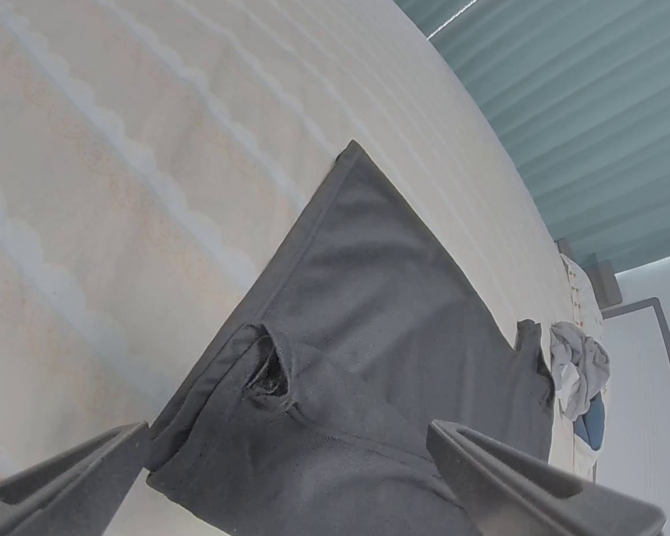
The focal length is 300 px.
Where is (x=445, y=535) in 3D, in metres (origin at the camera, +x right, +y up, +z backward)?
(0.104, -0.225, -0.200)

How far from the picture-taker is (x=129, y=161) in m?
0.14

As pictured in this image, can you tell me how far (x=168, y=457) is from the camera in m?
0.10

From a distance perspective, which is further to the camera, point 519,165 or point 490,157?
point 519,165

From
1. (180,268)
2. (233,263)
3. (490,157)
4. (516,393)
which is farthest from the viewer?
(490,157)

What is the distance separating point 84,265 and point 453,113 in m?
0.80

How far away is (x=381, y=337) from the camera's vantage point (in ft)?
0.73

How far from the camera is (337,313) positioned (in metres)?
0.20

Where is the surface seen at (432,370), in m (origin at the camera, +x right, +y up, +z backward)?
(0.088, -0.090, -0.258)

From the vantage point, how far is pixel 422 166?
399 mm

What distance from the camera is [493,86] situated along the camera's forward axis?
4.162 feet

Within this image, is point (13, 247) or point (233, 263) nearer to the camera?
point (13, 247)

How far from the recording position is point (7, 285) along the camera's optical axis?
0.08m

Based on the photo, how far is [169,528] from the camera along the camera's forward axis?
92 mm

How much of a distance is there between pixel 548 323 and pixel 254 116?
821 millimetres

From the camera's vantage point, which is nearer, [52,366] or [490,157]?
[52,366]

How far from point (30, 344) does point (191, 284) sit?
81 millimetres

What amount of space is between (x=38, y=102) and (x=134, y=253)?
10.7cm

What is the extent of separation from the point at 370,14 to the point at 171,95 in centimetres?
67.7

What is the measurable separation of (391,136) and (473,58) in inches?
51.98

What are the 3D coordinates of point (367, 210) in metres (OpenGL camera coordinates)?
(0.028, 0.049, -0.258)

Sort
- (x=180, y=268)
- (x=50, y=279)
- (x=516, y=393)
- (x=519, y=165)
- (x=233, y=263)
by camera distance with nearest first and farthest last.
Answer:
(x=50, y=279)
(x=180, y=268)
(x=233, y=263)
(x=516, y=393)
(x=519, y=165)

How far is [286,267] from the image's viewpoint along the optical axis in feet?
0.61
